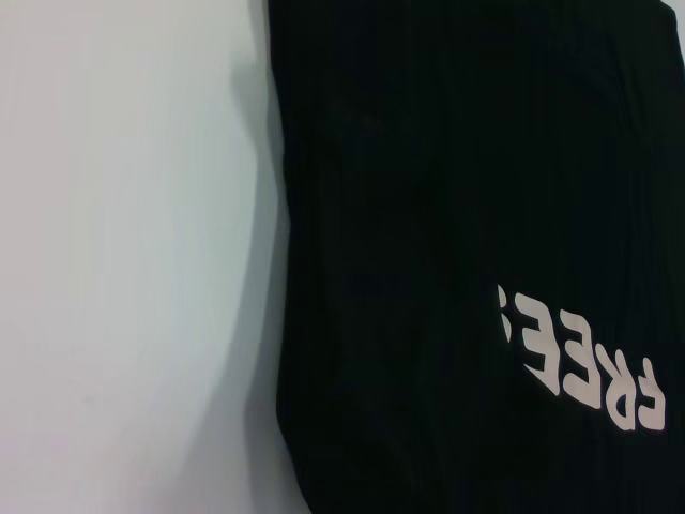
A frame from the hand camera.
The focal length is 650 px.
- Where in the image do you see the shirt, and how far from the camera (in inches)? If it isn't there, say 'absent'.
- (428,214), 12.5 inches
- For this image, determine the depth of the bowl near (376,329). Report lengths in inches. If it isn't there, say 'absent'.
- absent
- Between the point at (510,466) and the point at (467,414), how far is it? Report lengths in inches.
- About 1.4 inches
